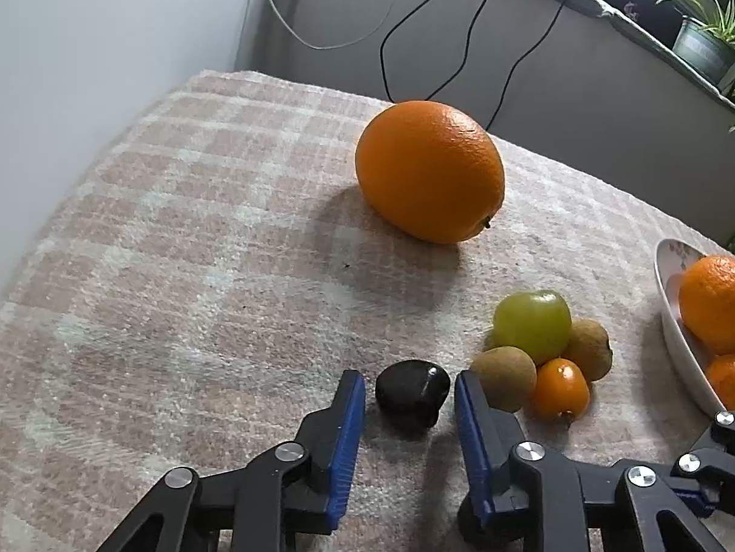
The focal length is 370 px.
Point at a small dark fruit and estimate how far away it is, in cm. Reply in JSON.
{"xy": [413, 391], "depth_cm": 11.4}
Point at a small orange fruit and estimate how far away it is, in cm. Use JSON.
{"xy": [559, 388], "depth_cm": 12.9}
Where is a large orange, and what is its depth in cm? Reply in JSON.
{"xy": [429, 172], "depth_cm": 15.0}
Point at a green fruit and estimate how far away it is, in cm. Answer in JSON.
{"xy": [532, 324], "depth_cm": 14.4}
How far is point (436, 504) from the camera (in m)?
0.10
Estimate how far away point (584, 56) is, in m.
0.46
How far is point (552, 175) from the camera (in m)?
0.29
